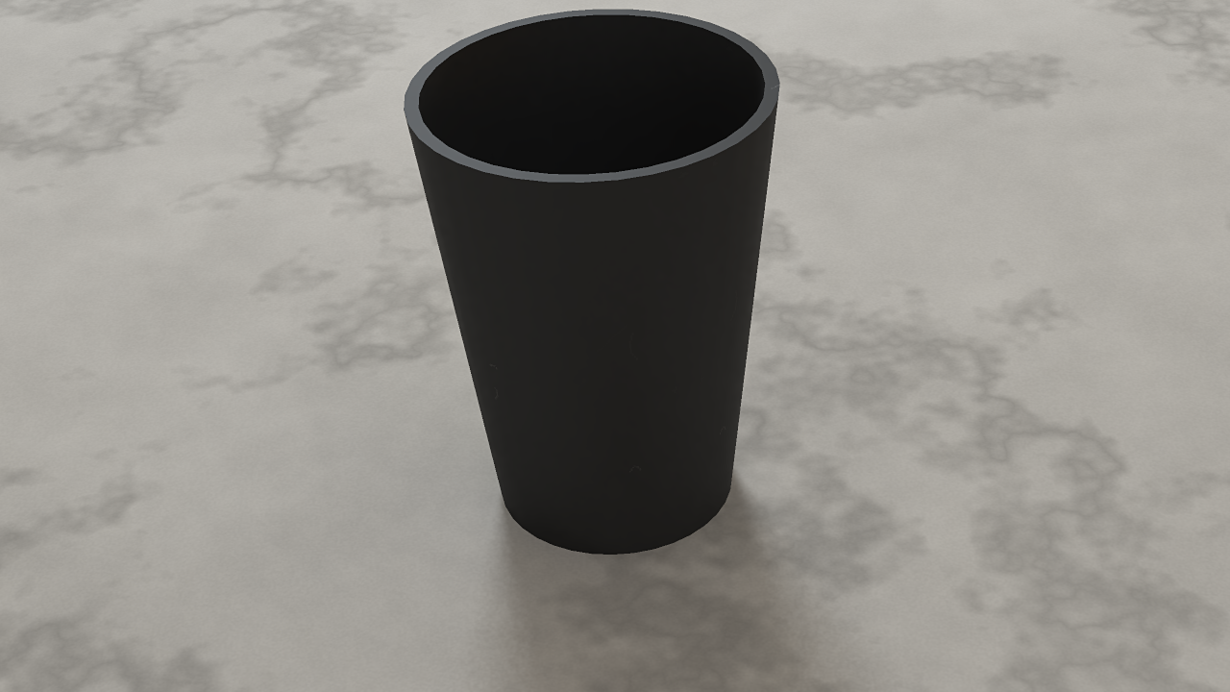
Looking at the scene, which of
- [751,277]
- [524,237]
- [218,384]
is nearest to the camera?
[524,237]

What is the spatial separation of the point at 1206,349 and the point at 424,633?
0.209m

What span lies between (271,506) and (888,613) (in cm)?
14.4

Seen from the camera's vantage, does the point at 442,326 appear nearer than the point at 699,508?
No

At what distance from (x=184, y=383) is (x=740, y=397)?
0.494ft

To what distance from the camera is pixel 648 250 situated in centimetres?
38.3

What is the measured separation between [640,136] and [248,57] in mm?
252

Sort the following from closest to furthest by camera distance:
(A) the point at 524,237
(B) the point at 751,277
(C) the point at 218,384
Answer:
(A) the point at 524,237 < (B) the point at 751,277 < (C) the point at 218,384

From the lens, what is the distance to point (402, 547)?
443 mm

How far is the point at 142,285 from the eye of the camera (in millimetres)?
540

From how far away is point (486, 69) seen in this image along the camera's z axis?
428 millimetres

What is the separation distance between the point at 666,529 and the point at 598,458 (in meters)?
0.028

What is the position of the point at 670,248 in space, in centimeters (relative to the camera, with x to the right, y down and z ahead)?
(1.1, -1.9, 38.5)

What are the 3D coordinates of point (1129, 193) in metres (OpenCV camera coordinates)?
(0.144, -0.043, 0.554)

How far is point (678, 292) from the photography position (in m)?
0.393

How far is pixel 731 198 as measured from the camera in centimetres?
38.8

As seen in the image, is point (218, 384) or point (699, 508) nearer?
point (699, 508)

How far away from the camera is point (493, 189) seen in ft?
1.240

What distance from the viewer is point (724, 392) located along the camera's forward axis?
16.65 inches

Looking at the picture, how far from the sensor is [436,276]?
53.7 cm

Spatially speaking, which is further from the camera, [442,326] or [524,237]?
[442,326]

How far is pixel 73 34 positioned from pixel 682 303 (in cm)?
35.9

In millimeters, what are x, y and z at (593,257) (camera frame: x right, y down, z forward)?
(-4, -17, 383)
